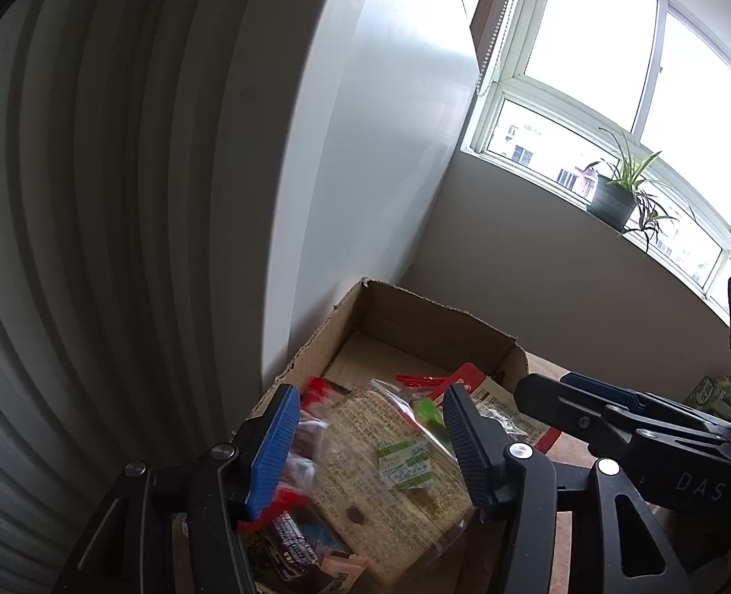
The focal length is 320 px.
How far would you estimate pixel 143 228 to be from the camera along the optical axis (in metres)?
0.16

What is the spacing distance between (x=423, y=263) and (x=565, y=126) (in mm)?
1077

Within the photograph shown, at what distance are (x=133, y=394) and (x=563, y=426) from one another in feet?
1.12

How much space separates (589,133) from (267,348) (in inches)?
63.06

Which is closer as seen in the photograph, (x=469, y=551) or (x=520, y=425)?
(x=469, y=551)

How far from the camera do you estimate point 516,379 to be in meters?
0.24

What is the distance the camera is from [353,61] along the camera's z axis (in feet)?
0.46

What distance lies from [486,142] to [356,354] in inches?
53.06

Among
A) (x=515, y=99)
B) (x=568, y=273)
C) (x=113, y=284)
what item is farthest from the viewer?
(x=515, y=99)

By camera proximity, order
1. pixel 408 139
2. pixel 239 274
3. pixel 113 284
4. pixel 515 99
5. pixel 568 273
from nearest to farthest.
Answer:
pixel 239 274 → pixel 113 284 → pixel 408 139 → pixel 568 273 → pixel 515 99

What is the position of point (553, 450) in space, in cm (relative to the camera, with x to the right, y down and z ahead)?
(18.8, 15.2, 24.5)

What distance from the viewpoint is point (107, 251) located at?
0.17m

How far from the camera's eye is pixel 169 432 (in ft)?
0.99

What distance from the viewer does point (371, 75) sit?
16.6 centimetres

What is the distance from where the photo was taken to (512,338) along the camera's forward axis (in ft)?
0.88

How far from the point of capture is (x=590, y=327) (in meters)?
0.69

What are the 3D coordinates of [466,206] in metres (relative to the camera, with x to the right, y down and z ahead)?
(0.240, -0.220, 0.707)

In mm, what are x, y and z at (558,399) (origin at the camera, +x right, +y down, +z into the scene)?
(77, 40, 103)

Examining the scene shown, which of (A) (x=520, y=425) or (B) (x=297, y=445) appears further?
(A) (x=520, y=425)

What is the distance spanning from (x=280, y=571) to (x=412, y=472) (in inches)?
3.54

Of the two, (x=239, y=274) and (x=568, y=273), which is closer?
(x=239, y=274)

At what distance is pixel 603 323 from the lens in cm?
67.4

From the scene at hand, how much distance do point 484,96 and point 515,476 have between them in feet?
3.23
